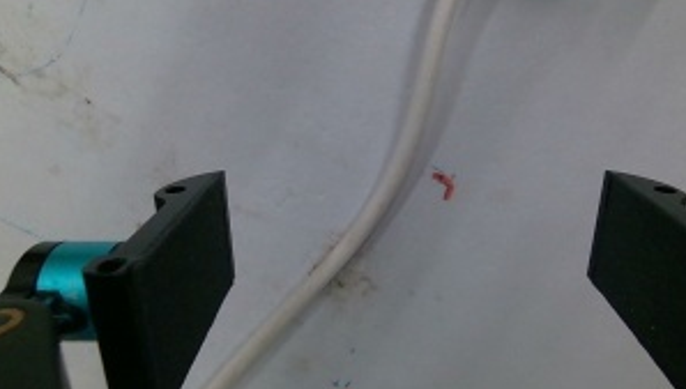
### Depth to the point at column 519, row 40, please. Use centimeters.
approximately 17.6 centimeters

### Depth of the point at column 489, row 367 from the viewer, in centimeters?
approximately 19.8 centimeters

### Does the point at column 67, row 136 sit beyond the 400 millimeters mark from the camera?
no

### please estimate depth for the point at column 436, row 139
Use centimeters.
approximately 18.5 centimeters

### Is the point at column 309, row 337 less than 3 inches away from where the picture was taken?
no

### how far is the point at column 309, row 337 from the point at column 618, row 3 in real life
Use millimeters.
approximately 170 millimeters

